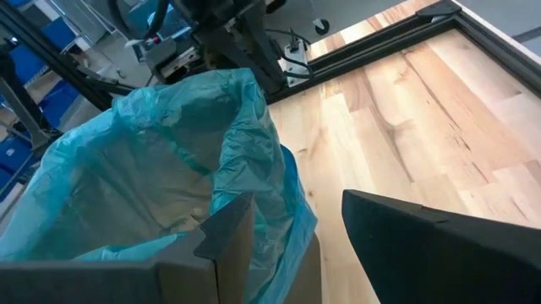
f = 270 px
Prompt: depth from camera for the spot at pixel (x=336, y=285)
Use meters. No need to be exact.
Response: 0.32 m

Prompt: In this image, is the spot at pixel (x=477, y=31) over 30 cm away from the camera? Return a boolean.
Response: true

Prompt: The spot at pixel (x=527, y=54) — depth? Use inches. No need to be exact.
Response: 15 in

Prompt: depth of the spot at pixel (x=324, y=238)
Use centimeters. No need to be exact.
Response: 36 cm

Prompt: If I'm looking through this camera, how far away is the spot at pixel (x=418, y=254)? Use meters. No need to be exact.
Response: 0.07 m

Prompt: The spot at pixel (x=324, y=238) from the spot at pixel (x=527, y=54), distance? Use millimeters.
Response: 393 mm

